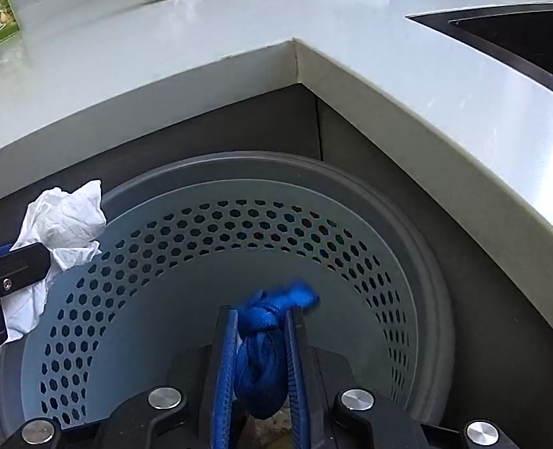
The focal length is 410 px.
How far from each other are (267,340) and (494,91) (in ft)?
0.56

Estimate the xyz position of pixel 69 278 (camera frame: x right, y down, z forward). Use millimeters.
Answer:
(-150, 39, 267)

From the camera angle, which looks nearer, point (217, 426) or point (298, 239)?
point (217, 426)

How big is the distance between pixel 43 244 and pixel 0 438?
0.367 ft

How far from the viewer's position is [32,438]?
61mm

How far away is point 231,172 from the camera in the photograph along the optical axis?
0.29 meters

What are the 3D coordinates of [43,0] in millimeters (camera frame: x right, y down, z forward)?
(-442, -434, 599)

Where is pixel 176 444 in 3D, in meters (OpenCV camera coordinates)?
(-0.019, 0.042, 0.068)

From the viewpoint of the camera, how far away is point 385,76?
0.21 meters

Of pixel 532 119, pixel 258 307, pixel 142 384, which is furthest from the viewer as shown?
pixel 142 384

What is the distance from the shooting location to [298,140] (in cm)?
33.7

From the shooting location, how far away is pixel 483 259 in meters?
0.18

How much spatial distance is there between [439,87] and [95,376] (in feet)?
1.04

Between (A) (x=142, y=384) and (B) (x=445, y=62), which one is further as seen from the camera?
(A) (x=142, y=384)

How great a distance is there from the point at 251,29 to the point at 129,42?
121 millimetres

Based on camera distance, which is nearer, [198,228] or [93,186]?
[93,186]

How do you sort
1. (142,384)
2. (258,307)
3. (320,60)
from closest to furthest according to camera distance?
(258,307) < (320,60) < (142,384)

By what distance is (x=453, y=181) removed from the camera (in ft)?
0.55

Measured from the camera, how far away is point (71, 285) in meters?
0.27

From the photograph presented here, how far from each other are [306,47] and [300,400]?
0.23 metres

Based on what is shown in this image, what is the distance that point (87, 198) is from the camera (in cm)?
19.2

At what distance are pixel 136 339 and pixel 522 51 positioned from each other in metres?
0.45

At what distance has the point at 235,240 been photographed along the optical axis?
0.33 m
